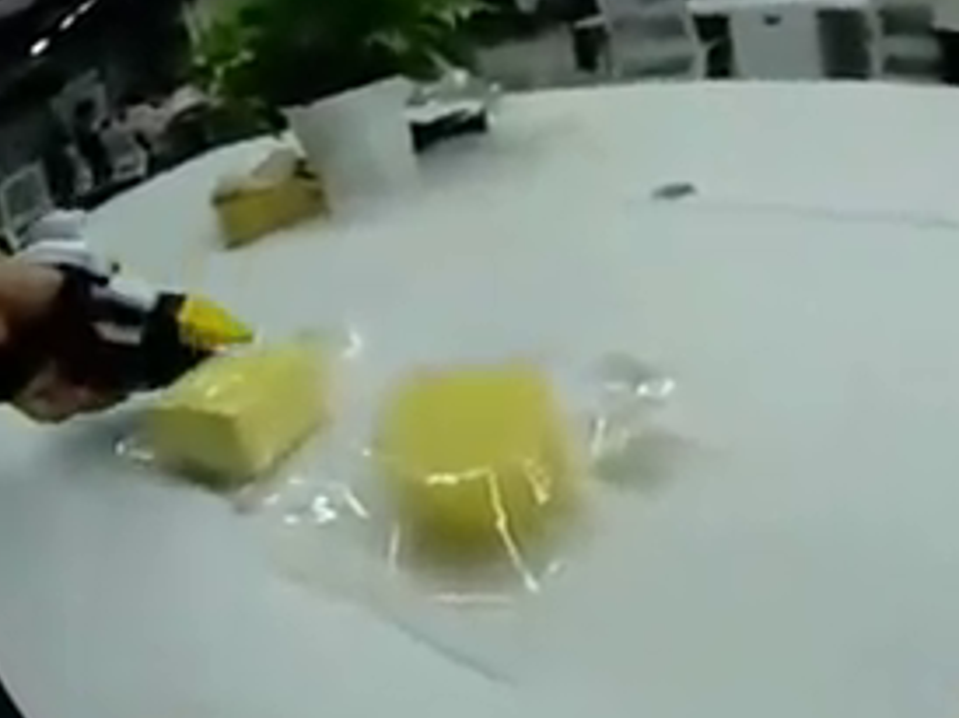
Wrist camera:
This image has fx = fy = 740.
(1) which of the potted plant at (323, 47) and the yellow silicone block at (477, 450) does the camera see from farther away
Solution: The potted plant
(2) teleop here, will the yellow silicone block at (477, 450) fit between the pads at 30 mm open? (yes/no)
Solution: No
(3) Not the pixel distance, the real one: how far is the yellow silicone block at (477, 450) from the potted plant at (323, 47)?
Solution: 67.8 cm
